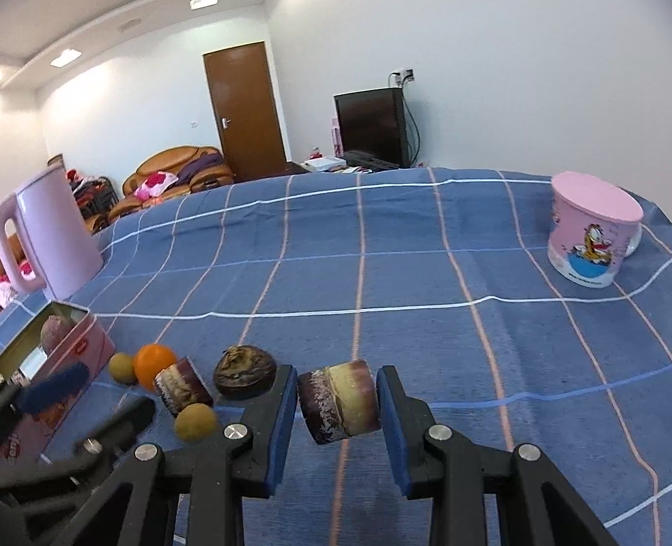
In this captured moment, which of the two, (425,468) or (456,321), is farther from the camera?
(456,321)

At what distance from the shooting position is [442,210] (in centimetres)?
31.4

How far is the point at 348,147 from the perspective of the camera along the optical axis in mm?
1993

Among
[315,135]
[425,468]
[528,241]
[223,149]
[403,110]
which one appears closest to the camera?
[425,468]

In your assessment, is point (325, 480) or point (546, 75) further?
point (546, 75)

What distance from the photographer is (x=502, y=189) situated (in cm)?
30.1

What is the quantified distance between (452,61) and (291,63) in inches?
100.69

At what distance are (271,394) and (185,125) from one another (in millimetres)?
4377

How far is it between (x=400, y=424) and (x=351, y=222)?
0.275 meters

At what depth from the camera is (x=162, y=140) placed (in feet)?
10.953

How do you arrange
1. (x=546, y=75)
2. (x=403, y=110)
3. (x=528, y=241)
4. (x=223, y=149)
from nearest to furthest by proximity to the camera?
(x=528, y=241) < (x=546, y=75) < (x=403, y=110) < (x=223, y=149)

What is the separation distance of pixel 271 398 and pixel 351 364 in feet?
0.124

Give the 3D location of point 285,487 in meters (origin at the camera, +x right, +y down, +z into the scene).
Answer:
(-0.025, 0.105, 0.121)

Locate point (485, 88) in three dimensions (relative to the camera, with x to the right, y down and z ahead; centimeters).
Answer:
(59.2, -75.0, 94.4)

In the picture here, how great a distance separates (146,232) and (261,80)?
4191 millimetres

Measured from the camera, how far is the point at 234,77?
11.108ft

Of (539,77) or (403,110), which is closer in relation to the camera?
(539,77)

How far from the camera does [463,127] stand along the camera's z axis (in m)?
1.156

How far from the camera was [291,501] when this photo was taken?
0.376 feet

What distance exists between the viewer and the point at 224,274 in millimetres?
313

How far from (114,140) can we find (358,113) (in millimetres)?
3503

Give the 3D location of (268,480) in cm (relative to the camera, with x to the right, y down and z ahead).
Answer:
(-1.6, 5.0, 5.9)

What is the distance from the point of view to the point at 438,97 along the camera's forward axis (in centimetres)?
122.3
